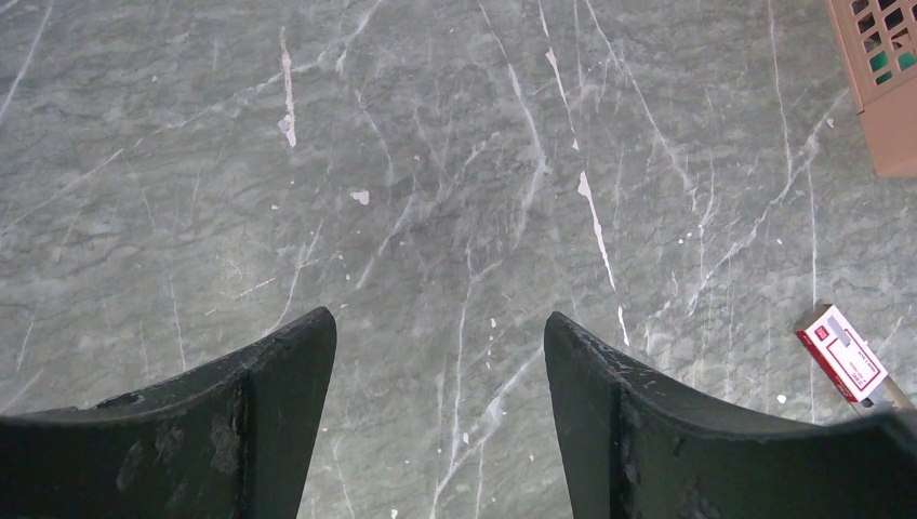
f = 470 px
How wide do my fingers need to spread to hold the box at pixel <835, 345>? Around 1.6in, I'd say.
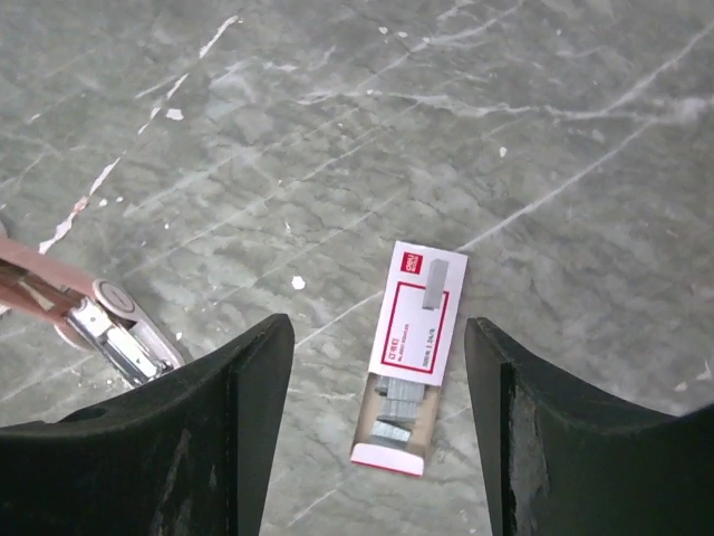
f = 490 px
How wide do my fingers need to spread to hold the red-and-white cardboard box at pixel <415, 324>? Around 1.5in, I'd say.
